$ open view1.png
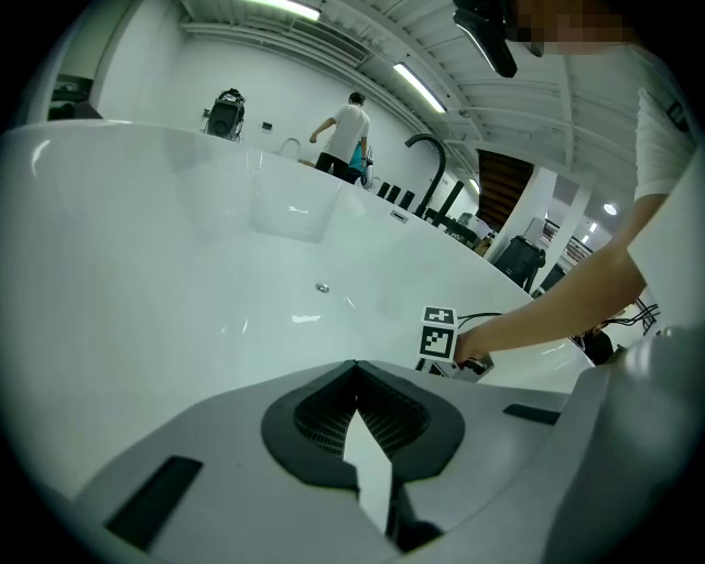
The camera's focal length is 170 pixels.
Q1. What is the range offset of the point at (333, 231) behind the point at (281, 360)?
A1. 59.1 cm

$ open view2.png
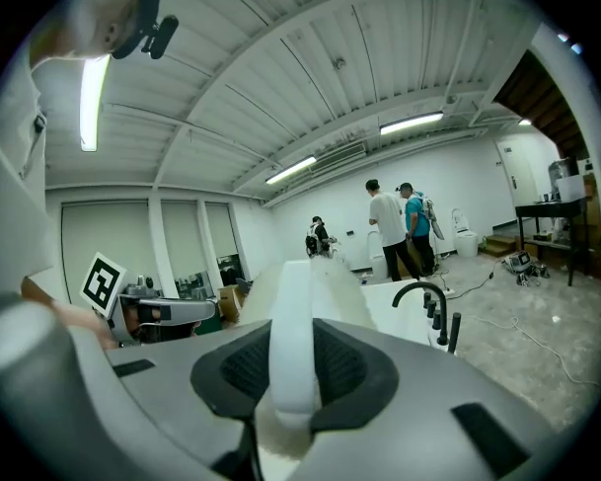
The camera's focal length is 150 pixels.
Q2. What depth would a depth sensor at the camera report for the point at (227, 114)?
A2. 155.9 cm

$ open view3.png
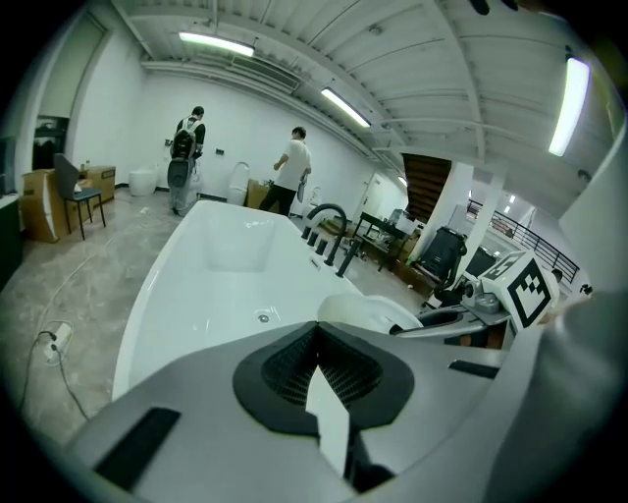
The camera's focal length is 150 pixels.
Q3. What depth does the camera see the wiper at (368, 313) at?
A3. 17.6 cm

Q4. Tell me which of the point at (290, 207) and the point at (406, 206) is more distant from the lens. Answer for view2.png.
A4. the point at (290, 207)

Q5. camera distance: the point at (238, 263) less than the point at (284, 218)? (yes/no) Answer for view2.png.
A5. yes

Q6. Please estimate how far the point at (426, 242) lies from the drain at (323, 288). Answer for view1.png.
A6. 47.4 cm

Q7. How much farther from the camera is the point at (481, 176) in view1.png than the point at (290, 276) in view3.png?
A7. 246.4 cm

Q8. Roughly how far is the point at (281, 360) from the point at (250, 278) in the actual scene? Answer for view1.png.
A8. 36.1 cm

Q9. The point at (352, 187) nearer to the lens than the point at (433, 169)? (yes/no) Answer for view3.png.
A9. no

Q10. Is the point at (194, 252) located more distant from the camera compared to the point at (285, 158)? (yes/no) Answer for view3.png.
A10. no

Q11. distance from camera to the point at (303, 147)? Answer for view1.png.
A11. 272.9 cm

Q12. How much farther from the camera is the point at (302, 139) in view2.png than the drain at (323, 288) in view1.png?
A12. 169.0 cm

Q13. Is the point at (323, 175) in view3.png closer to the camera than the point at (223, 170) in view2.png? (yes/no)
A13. no

